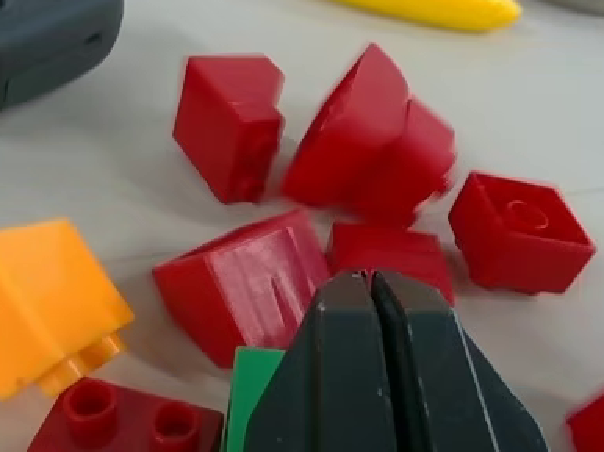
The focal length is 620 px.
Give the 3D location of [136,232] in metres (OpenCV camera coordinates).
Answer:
(-0.047, 0.002, 0.180)

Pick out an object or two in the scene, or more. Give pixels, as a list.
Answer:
- green block (244, 399)

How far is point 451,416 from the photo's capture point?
0.061m

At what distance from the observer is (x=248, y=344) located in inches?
5.38

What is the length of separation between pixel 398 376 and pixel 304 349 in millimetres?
11

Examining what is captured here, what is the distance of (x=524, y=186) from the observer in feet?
0.613

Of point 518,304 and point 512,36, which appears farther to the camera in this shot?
point 512,36

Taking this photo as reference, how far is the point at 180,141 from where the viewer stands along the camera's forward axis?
211 millimetres

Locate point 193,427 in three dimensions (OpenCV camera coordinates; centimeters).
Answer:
(-2.0, 3.7, 11.1)

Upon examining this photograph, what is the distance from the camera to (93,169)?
0.647 ft

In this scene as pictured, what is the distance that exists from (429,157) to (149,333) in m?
0.093

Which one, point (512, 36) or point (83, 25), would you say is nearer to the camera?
point (83, 25)

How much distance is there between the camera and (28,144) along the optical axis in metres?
0.200

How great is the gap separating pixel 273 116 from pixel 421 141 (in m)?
0.045

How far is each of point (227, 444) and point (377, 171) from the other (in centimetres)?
10.4

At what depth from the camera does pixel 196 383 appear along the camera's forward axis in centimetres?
14.3

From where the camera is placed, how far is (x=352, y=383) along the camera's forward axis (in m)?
0.063
